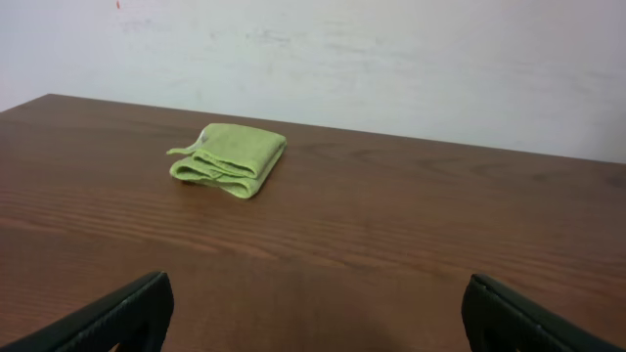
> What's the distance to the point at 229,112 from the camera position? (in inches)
25.8 in
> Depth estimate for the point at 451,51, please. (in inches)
22.2 in
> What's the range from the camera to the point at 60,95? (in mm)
632 mm
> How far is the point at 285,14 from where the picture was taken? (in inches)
22.1 in
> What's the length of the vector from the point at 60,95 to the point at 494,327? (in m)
0.812 m
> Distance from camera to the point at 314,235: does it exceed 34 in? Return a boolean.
False
